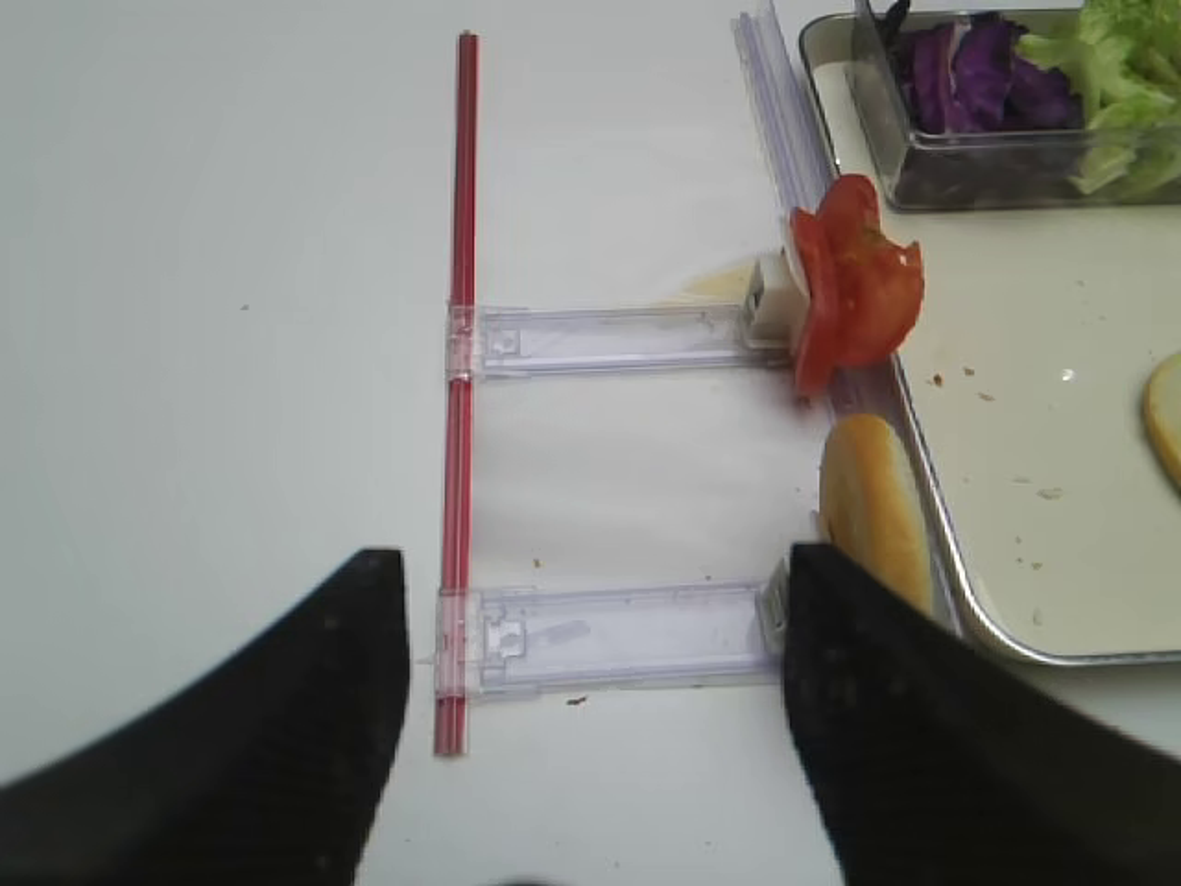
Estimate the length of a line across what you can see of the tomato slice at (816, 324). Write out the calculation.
Real size ≈ 7.6 cm
Opposite edges: (814, 216), (818, 391)
Size in the image = √((818 - 814)² + (391 - 216)²) = 175 px
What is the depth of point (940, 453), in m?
0.38
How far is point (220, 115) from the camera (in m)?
0.49
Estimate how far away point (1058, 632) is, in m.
0.34
